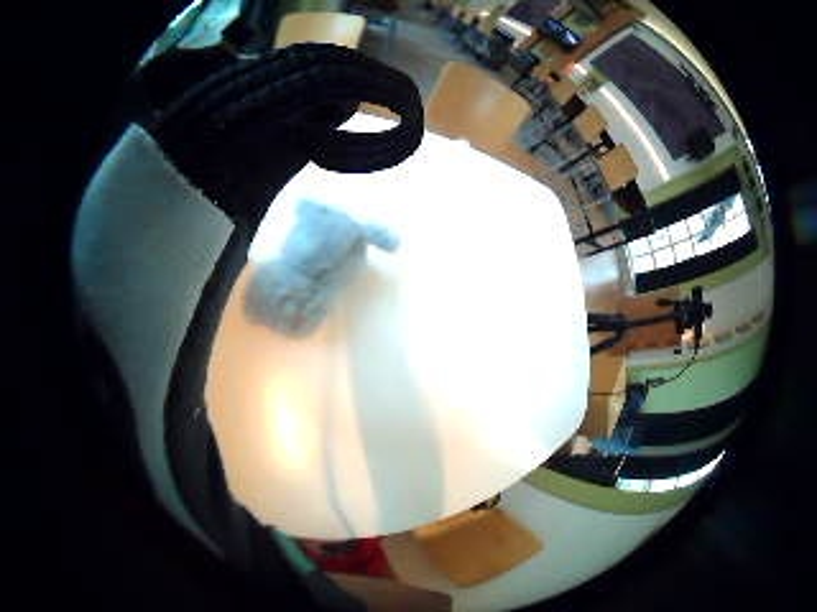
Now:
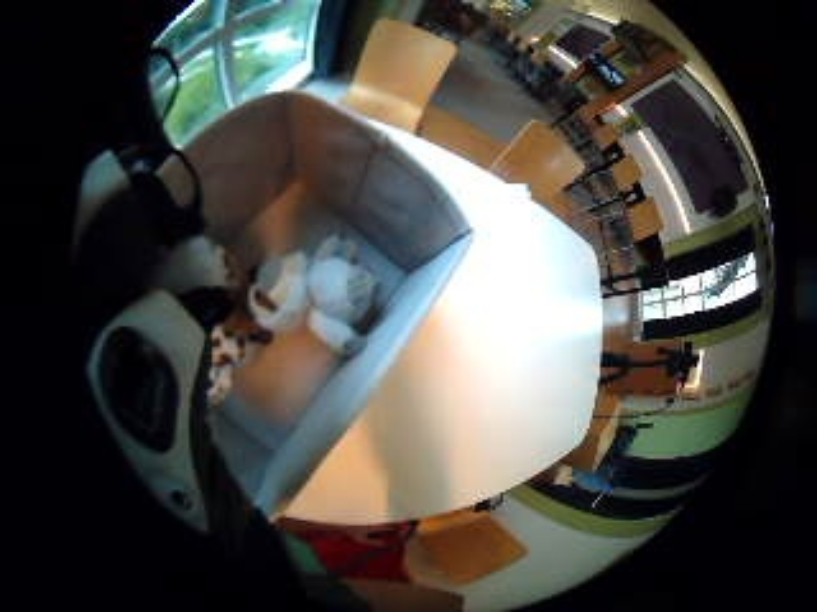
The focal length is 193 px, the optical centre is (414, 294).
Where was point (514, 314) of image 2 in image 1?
[417, 270]
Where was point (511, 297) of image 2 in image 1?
[409, 246]
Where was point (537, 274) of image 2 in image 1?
[456, 214]
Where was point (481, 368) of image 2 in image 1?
[366, 352]
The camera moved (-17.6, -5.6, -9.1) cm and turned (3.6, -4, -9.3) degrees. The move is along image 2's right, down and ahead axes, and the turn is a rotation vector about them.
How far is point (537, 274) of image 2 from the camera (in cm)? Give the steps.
Same point in image 1: (456, 214)
Lens distortion: too large to triangulate
Depth ≈ 40.4 cm
